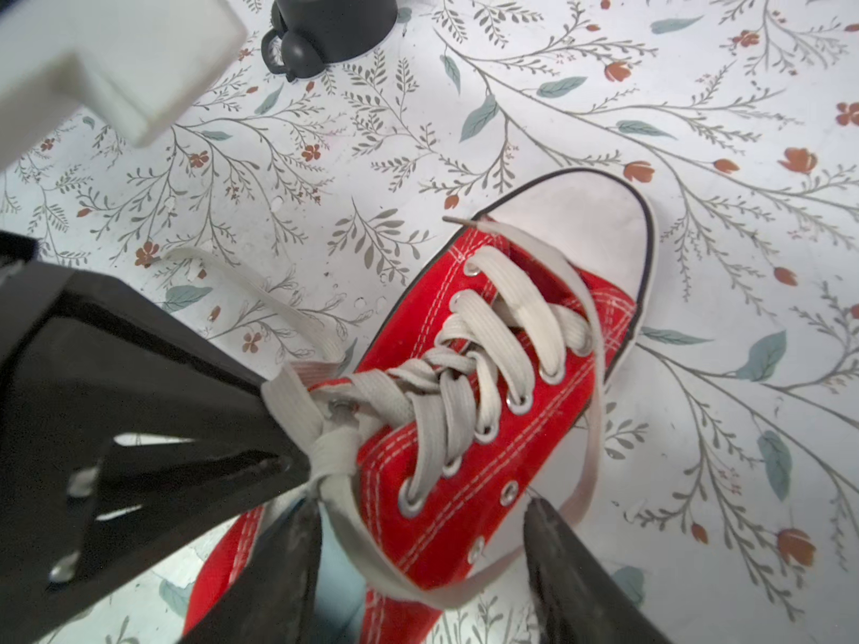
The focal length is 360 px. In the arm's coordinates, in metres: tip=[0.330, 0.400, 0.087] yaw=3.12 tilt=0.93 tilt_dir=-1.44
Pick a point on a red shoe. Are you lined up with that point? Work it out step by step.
Red shoe: at (497, 323)
Where the gripper would land if it went straight down: (426, 520)
Gap right in the image ≈ 0.023 m
Gap up in the image ≈ 0.054 m
Image right, in the arm's axes = (cos(yaw), sin(yaw)) = (cos(3.12), sin(3.12)) = (-1.000, 0.022)
Image up, in the arm's axes = (-sin(yaw), cos(yaw)) = (-0.022, -1.000)
Move = gap right × image right + gap up × image up = 0.023 × (-1.000, 0.022) + 0.054 × (-0.022, -1.000) = (-0.024, -0.053) m
Target = tip + move = (0.330, 0.400) + (-0.024, -0.053) = (0.306, 0.347) m
Length of the move = √((-0.024)² + (-0.053)²) = 0.058 m
Lined up (within 0.02 m)? 0.058 ≥ 0.02, so no
